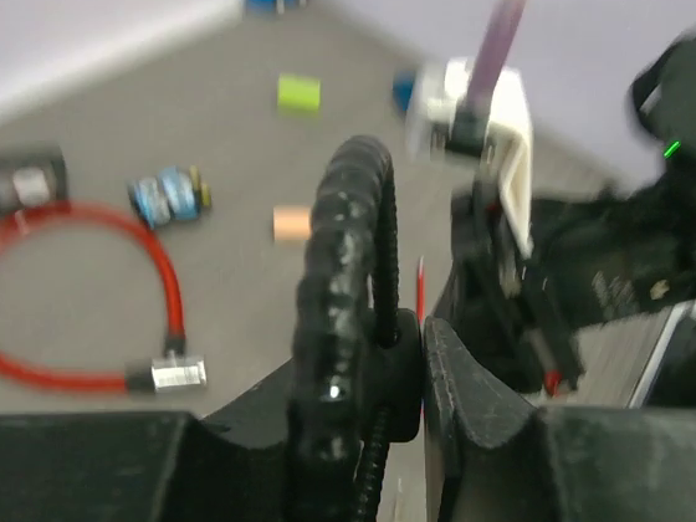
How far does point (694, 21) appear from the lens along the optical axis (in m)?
0.566

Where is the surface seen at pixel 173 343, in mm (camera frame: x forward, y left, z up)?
(464, 146, -69)

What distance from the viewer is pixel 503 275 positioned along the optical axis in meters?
0.221

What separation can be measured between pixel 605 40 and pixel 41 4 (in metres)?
0.656

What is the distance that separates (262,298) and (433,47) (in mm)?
502

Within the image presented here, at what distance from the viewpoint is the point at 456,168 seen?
0.662m

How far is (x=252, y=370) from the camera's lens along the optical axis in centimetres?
47.2

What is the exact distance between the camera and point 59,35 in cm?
64.6

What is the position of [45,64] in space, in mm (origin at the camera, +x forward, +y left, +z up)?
(651, 351, 229)

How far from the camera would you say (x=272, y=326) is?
1.638ft

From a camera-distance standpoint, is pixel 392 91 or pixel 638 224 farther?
pixel 392 91

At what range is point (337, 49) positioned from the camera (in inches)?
31.00

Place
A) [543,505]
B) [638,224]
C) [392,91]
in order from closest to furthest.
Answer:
[543,505], [638,224], [392,91]

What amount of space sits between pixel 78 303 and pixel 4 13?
13.26 inches

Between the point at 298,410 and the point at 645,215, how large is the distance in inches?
7.91

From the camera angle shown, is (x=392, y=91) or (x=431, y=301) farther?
(x=392, y=91)

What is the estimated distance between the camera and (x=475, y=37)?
0.750 m
